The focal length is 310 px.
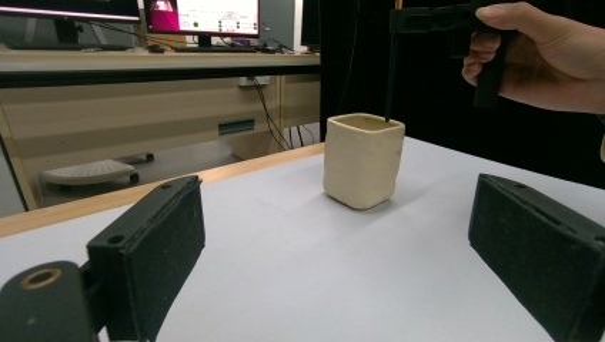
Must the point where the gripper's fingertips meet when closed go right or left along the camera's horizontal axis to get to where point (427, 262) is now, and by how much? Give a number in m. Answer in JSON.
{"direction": "right", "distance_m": 0.116}

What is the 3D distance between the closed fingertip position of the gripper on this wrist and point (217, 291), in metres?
0.20

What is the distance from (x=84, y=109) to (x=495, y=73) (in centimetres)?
137.8

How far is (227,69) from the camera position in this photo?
1234 millimetres

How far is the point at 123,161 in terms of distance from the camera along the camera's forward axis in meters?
2.06

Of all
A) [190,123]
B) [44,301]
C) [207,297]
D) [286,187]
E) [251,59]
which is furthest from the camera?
[190,123]

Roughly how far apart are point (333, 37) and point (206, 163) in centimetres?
117.9

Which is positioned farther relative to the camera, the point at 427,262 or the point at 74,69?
the point at 74,69

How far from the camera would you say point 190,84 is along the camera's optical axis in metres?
1.43

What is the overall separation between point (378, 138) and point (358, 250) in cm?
12.9

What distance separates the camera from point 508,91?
1.112 feet

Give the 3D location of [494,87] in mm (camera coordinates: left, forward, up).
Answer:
(-209, 336, 92)

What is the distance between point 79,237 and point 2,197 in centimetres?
114.9

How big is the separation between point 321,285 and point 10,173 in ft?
4.43

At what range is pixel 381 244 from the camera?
33.8 cm

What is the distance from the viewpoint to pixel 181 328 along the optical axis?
230mm

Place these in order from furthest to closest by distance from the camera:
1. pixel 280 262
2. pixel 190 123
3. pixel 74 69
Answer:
1. pixel 190 123
2. pixel 74 69
3. pixel 280 262

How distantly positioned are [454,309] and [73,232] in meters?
0.39

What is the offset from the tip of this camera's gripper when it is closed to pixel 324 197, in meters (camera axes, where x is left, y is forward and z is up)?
(-0.021, 0.320, -0.029)

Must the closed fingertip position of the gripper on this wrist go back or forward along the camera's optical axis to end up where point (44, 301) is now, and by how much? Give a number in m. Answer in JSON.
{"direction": "back", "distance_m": 0.062}

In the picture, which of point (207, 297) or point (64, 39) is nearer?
point (207, 297)

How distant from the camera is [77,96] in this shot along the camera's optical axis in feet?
3.84

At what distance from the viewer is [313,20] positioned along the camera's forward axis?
2.29 meters

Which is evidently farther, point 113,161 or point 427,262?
point 113,161

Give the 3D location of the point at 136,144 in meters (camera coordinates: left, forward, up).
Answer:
(0.740, 1.368, 0.118)

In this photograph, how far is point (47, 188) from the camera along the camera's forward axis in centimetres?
168.4

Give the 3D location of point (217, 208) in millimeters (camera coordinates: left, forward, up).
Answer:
(109, 396, -48)
